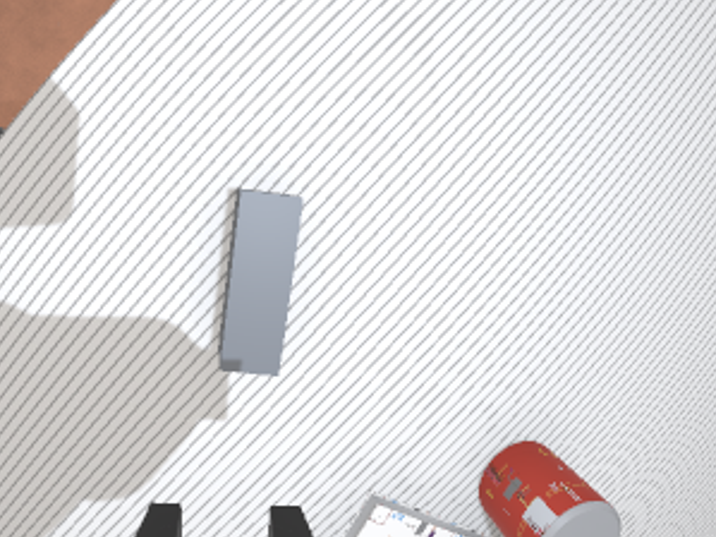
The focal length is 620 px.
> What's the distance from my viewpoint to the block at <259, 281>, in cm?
~36.0 cm.
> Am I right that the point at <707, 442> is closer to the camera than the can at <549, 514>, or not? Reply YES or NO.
NO.
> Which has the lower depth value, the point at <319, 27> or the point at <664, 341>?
The point at <319, 27>.
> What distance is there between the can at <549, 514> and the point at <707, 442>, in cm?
~27.3 cm.
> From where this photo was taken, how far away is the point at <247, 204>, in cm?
~35.2 cm.
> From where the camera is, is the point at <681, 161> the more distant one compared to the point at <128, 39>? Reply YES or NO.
YES.
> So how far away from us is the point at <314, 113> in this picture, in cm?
~40.3 cm.
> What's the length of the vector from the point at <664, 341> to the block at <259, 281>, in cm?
~36.5 cm.
